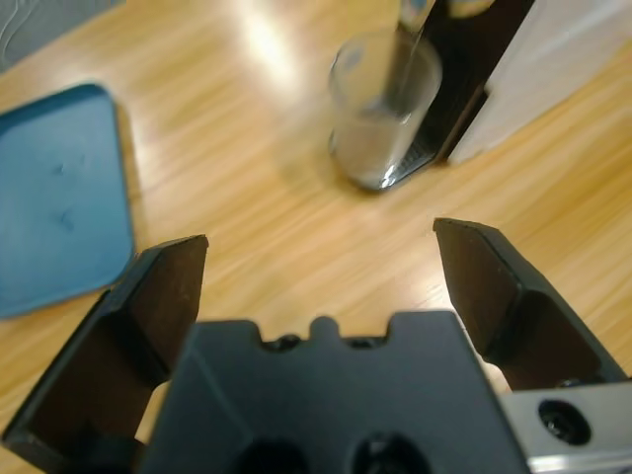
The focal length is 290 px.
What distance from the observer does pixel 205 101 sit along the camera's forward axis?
324mm

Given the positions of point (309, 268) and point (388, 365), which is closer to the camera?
point (388, 365)

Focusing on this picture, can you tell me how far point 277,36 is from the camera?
0.341 m

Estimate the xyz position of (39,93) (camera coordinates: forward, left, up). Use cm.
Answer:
(33.4, 33.6, 19.3)

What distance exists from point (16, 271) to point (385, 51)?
393 mm

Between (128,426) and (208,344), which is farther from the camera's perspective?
(128,426)

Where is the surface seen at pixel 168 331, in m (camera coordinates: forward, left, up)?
(0.088, 0.046, -0.023)

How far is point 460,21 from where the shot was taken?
0.169m

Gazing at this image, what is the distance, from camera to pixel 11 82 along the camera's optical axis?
340 millimetres

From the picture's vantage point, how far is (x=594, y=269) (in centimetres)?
26.8

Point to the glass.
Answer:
(385, 110)

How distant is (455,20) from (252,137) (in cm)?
20.9

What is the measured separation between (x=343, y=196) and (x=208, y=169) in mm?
143

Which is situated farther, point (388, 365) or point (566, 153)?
point (566, 153)

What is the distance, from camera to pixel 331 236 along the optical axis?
0.284m

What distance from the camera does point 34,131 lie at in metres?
0.321

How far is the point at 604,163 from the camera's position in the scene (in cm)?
29.1

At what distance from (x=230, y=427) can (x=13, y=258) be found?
1.269ft
